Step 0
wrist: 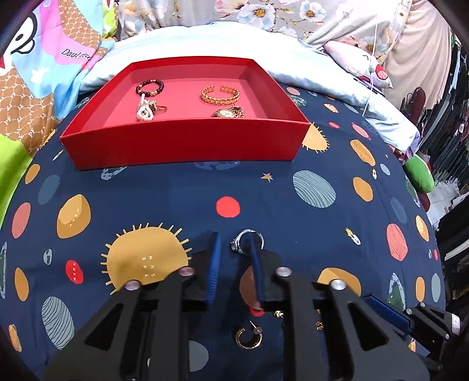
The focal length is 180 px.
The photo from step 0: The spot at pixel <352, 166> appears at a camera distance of 203 millimeters.
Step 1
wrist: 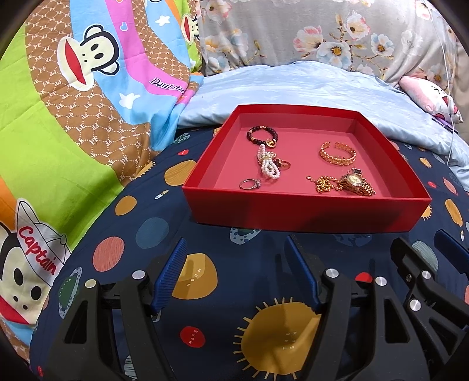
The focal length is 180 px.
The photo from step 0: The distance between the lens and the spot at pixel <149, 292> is 68 millimeters.
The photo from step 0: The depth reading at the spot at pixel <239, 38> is 592 millimeters.
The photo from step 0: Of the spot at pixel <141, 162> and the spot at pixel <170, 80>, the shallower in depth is the spot at pixel <141, 162>.
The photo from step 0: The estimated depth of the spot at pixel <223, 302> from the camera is 102 millimeters.
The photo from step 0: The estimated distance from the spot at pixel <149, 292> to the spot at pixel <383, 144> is 441 millimeters.
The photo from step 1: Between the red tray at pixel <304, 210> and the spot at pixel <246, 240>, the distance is 58 millimeters.
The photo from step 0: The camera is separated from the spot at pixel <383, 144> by 279 millimeters.
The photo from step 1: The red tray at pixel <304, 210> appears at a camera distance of 133 millimeters.
